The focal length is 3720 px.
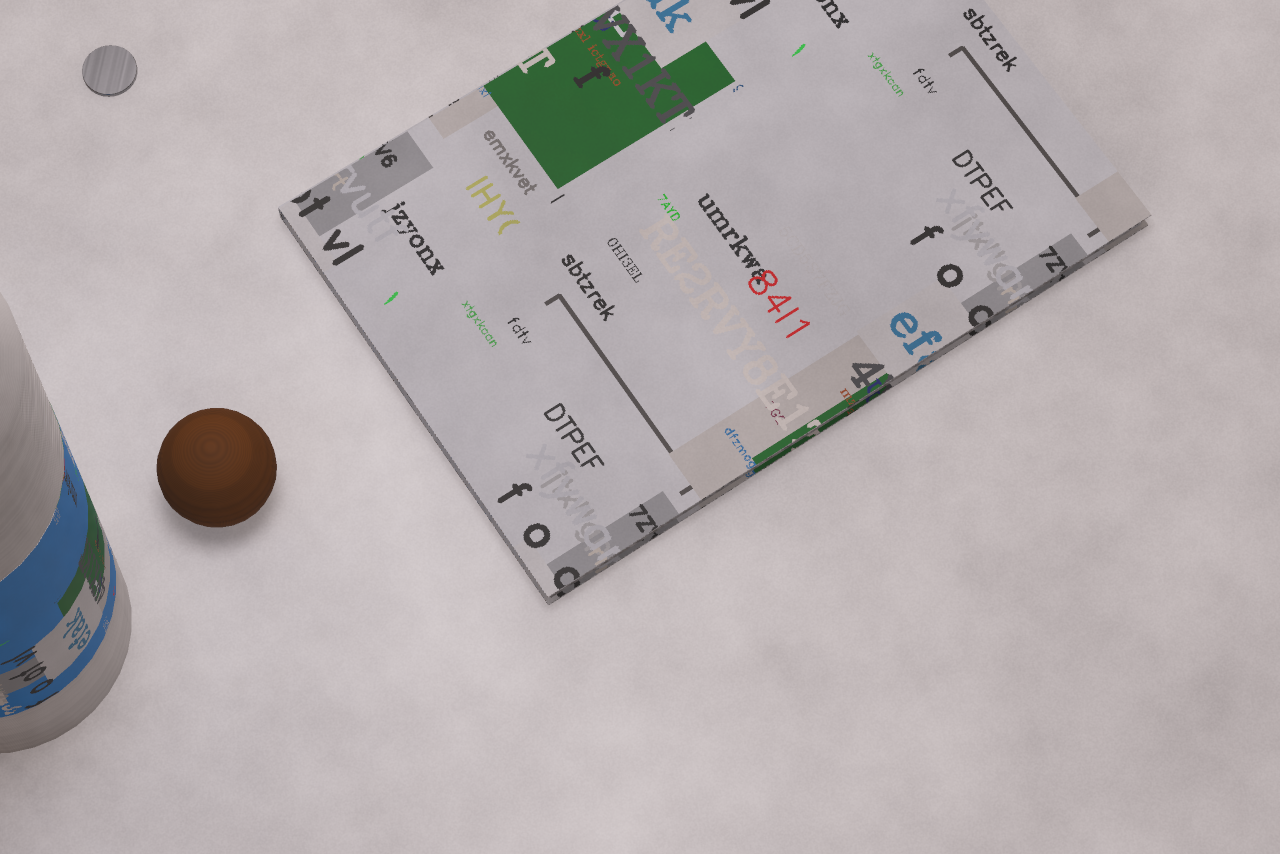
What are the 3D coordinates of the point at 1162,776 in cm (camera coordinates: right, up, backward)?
(17.2, -11.5, -122.2)

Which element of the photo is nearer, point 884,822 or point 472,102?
point 884,822

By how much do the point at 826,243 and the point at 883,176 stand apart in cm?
3.2

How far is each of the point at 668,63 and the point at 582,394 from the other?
127 millimetres

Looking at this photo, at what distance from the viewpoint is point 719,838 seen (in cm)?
121.5

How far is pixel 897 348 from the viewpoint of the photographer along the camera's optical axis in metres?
1.264

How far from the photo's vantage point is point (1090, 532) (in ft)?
4.106

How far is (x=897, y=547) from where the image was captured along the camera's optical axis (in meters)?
1.250

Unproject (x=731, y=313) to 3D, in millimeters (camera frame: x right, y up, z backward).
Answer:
(31, 39, -1269)

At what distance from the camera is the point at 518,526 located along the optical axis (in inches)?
48.90

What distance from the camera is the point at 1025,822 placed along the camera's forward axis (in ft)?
3.992

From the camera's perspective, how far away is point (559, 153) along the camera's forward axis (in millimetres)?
1290

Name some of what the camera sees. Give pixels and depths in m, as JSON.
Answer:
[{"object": "coin", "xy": [109, 70], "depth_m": 1.309}]

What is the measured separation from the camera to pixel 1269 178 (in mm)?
1297

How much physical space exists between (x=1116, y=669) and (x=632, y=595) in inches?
6.41

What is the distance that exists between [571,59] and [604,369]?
4.61 inches
